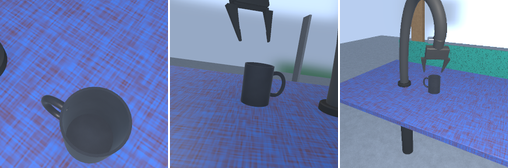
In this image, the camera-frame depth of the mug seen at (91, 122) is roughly 12.3 inches.
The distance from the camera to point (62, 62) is 14.0 inches.
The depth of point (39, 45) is 14.5 inches.
